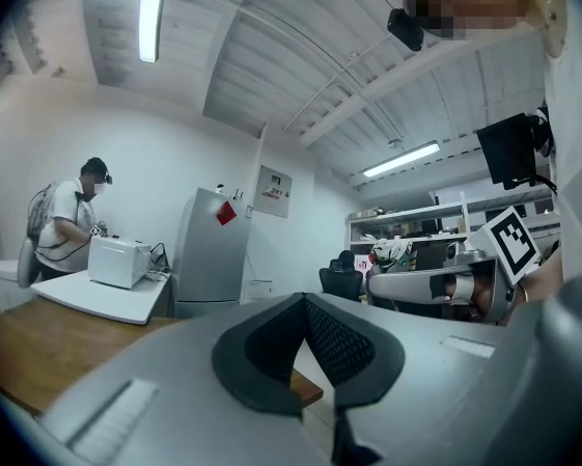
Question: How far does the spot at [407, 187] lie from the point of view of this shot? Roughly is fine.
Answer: 9 feet

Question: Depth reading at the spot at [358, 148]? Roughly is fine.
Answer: 8 feet

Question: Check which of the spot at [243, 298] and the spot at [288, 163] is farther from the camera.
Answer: the spot at [288, 163]

